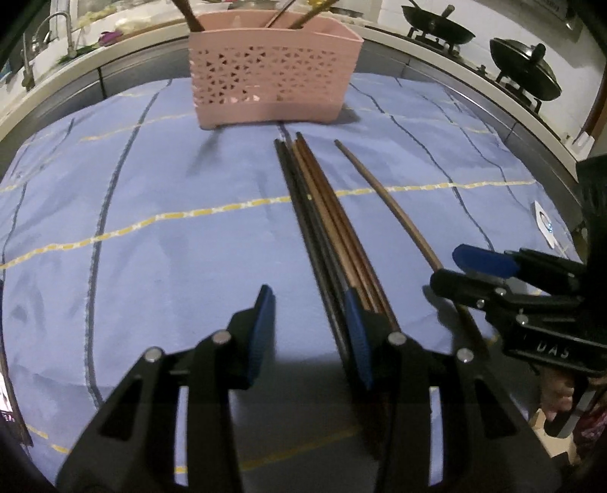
Prompt: camera to pixel (x=333, y=297) distance pls
Response: 13.3 centimetres

Prompt: Along the viewing direction, how far away is pixel (x=497, y=208)?
Response: 21.9 centimetres

Prompt: i need the depth for pixel (x=269, y=351)
Response: 11.2 centimetres

Prompt: Let me know whether pixel (x=406, y=400) is farther from the camera than 11 centimetres.
Response: no

Prompt: How far away from the viewer does pixel (x=117, y=298) sit?
Response: 10.4 centimetres

Prompt: distance from camera to pixel (x=463, y=243)?
Response: 17.6 centimetres

